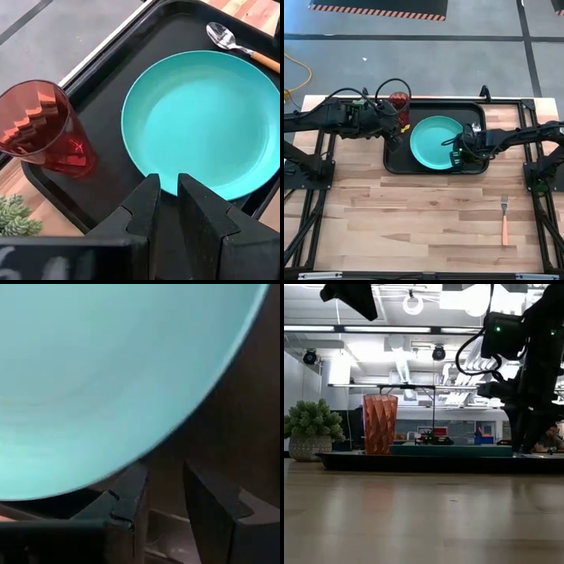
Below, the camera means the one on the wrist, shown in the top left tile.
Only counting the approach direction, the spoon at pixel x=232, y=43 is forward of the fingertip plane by 16 in.
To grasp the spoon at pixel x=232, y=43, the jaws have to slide right.
